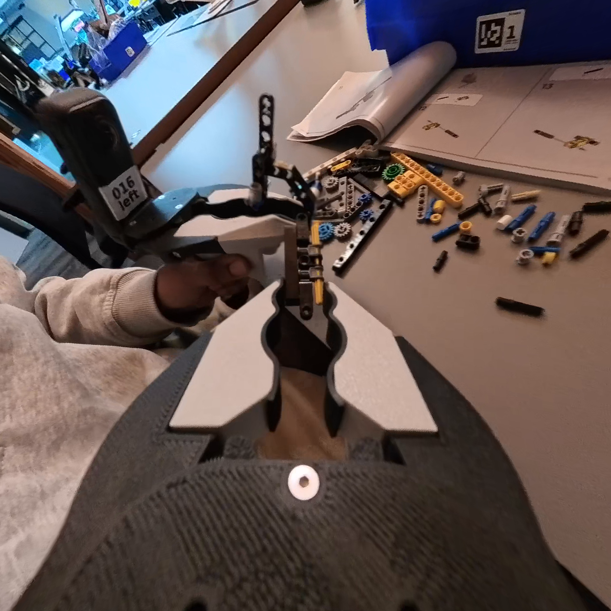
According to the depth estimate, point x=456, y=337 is 17.4 centimetres from the camera.
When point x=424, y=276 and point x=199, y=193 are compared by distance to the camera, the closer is point x=424, y=276.
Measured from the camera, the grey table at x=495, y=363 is 15.9 centimetres away.
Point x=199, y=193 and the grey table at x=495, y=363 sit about 26.7 centimetres from each other.
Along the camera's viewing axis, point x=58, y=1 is 354.3 centimetres out.
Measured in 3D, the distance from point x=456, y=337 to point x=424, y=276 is 5.4 centimetres.
